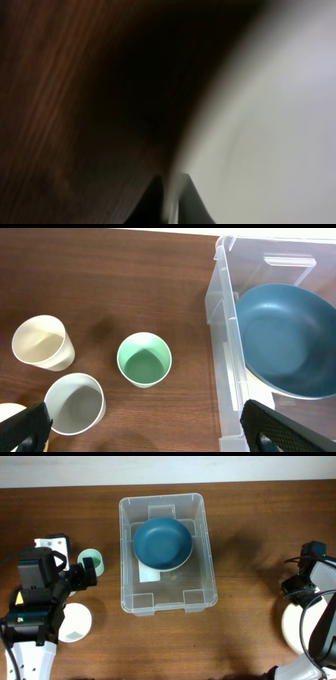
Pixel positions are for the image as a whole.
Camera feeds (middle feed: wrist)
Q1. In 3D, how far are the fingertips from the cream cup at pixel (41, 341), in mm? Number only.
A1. 296

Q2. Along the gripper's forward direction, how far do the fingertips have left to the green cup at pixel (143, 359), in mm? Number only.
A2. 236

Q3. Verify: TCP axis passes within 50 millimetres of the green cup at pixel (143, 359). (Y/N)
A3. N.

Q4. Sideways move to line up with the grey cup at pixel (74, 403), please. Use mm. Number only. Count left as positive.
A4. +121

